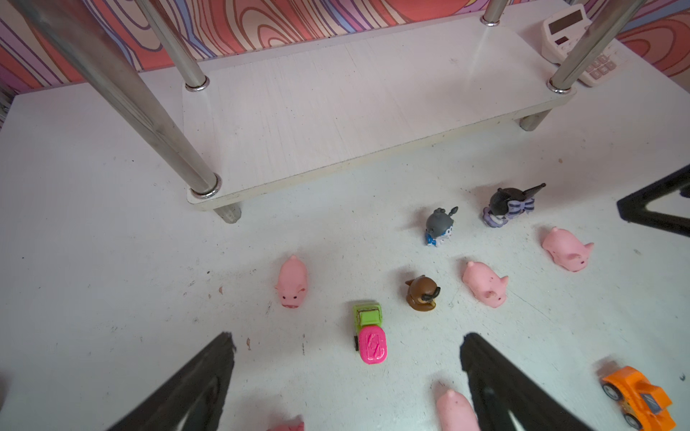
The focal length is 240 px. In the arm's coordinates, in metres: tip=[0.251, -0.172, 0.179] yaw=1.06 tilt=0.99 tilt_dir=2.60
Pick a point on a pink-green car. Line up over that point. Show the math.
Pink-green car: at (370, 335)
Spot straight below the gripper: (338, 355)
Error right in the picture ≈ 0.028 m
Error up in the picture ≈ 0.014 m
Picture right, in the arm's axes = (cos(yaw), sin(yaw)) = (cos(1.06), sin(1.06)) = (0.489, 0.872)
Picture up, in the arm's axes = (-sin(yaw), cos(yaw)) = (-0.872, 0.489)
Move = error right × picture right + error up × picture up = 0.028 × (0.489, 0.872) + 0.014 × (-0.872, 0.489) = (0.001, 0.031) m
Target = tip + move = (0.251, -0.172) + (0.001, 0.031) = (0.252, -0.141) m
Distance to move = √(0.001² + 0.031²) = 0.031 m
Lined up to begin with (within 0.02 m)? 0.031 ≥ 0.02, so no
